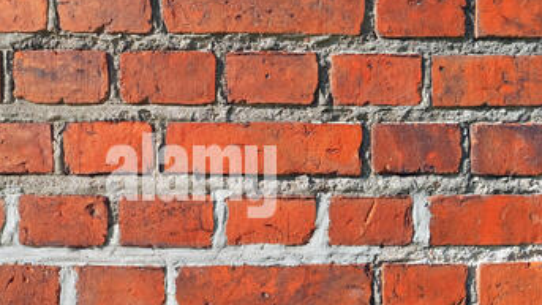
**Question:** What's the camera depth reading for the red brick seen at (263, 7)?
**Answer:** Approximately 98.9 centimetres.

